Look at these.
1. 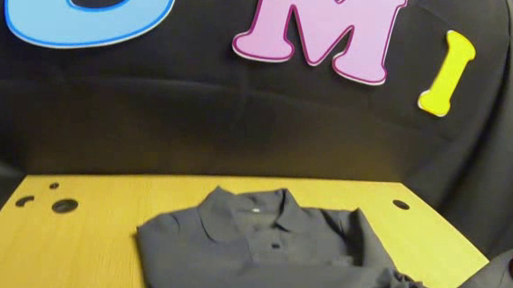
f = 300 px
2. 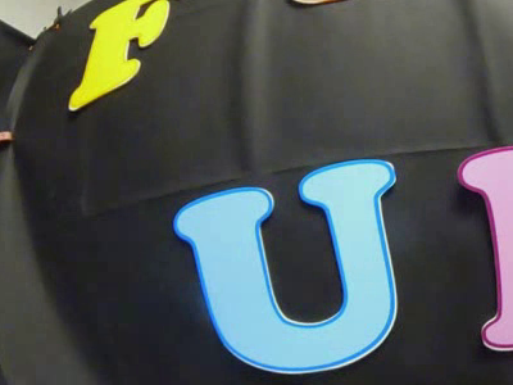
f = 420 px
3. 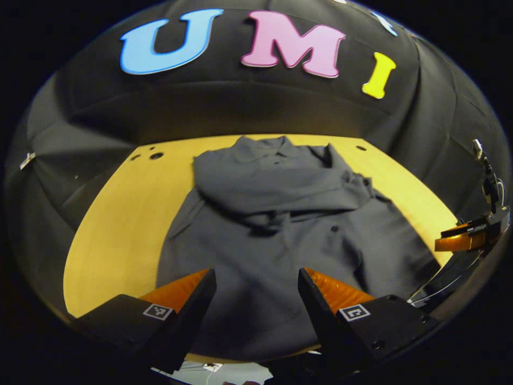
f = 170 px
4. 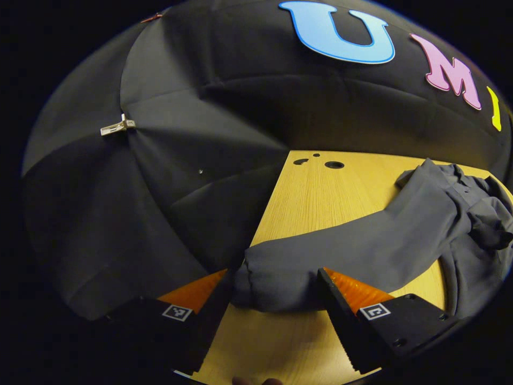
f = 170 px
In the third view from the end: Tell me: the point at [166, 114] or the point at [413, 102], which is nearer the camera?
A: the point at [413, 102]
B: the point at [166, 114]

A

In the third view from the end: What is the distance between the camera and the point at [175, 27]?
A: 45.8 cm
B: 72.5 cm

B

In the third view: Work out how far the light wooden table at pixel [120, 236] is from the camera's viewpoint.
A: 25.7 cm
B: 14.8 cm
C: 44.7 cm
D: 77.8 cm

A

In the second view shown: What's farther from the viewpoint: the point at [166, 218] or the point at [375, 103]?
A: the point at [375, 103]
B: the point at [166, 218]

B

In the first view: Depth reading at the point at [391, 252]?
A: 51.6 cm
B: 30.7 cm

A

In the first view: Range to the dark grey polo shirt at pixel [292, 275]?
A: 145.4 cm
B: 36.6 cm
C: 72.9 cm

B

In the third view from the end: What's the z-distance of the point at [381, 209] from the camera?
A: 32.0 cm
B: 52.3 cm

B

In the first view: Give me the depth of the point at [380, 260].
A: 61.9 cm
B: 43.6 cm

B

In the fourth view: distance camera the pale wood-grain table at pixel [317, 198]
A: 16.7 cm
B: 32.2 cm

B

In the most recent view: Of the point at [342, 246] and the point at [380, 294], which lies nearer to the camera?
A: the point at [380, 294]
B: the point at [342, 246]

A

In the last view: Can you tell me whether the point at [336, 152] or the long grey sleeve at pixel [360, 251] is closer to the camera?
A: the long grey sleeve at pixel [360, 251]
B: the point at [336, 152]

A

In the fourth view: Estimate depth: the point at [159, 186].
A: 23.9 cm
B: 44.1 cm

B

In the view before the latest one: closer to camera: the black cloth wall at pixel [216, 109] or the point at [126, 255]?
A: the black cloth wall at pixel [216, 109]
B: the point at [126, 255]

B

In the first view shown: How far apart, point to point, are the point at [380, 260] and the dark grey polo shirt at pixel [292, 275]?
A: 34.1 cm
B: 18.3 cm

B

